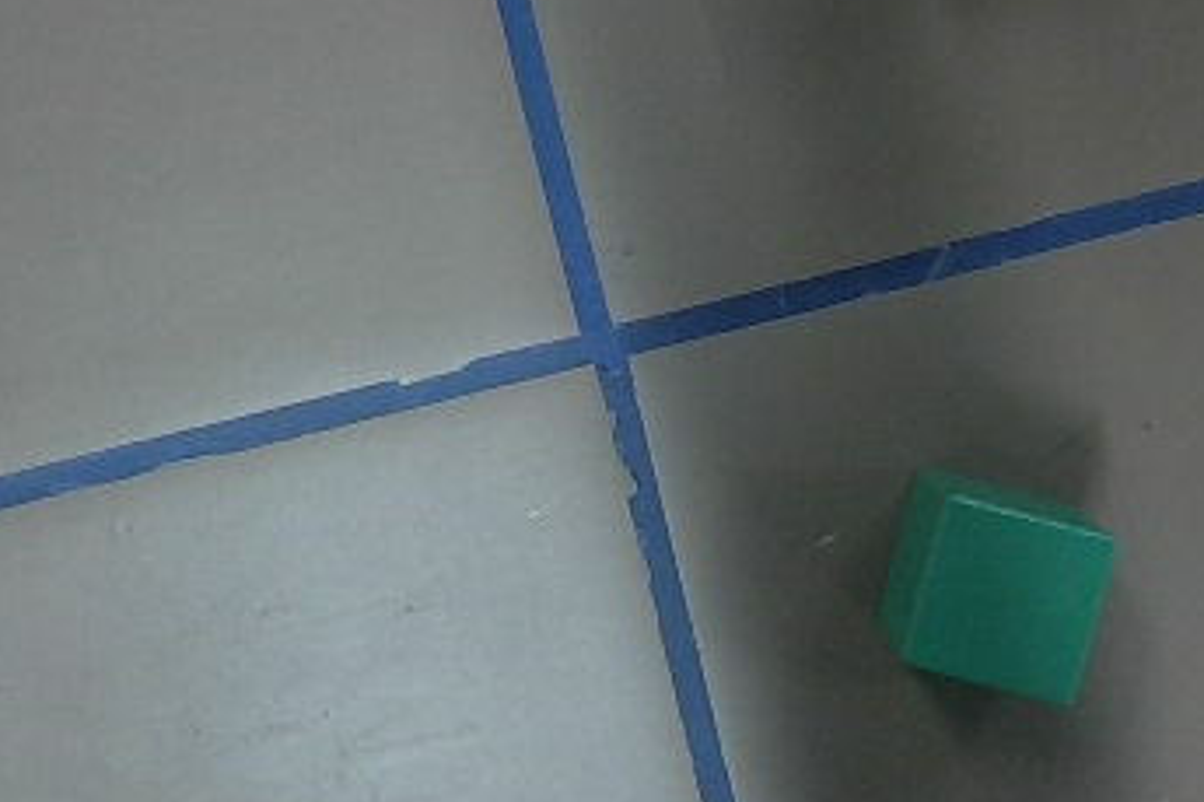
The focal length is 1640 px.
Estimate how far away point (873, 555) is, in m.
0.500
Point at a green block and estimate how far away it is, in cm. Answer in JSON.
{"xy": [995, 597], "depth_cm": 44.6}
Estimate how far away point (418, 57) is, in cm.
48.1
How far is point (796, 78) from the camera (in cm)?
48.1
